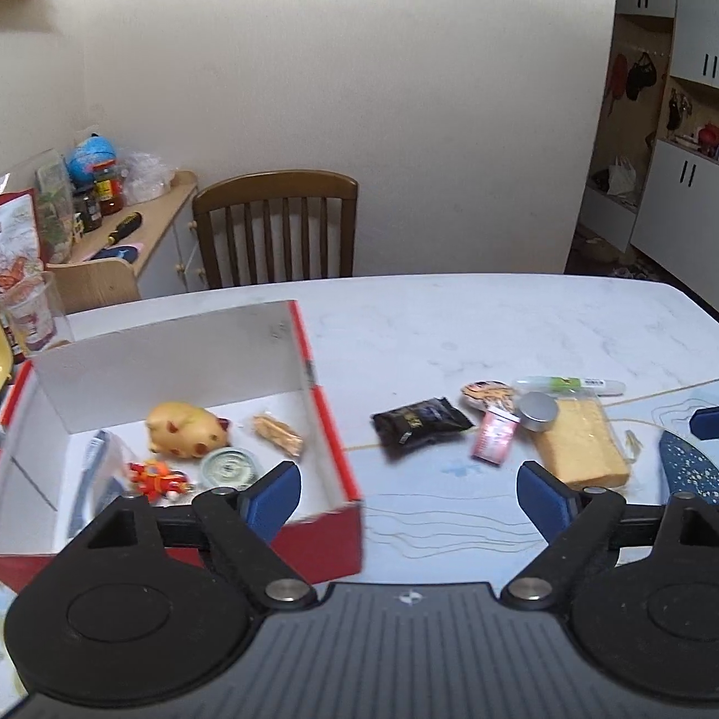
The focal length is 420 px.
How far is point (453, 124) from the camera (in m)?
1.075
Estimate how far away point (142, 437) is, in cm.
34.5
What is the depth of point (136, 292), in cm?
54.0
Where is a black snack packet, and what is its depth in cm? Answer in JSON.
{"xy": [406, 428], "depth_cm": 35.8}
